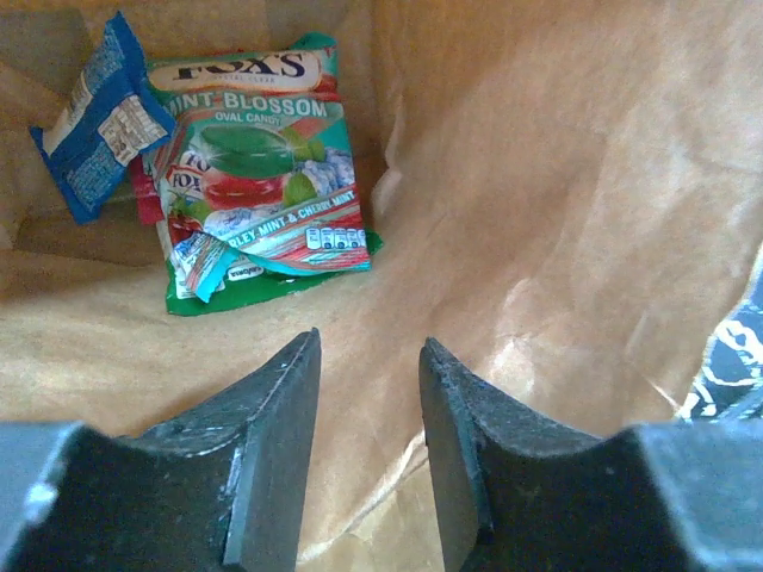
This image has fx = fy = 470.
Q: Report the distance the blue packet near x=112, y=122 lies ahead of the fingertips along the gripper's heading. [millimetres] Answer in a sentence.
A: The approach-axis offset between the TCP and the blue packet near x=112, y=122 is 145 mm.
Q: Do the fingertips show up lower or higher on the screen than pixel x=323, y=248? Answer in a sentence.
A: The fingertips are lower in the 2D image.
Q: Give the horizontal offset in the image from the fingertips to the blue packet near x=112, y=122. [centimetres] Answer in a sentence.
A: I need to move sideways to line up with the blue packet near x=112, y=122, and the move is 13.9 cm left.
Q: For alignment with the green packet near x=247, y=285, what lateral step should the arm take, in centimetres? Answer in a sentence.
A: The left-right offset of the green packet near x=247, y=285 with respect to the end effector is 7.3 cm left.
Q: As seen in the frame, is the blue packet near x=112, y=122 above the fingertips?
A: Yes.
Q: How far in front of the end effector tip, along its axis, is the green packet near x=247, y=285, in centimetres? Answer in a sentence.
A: The green packet near x=247, y=285 lies ahead of the gripper tips, along the gripper axis, by 9.7 cm.
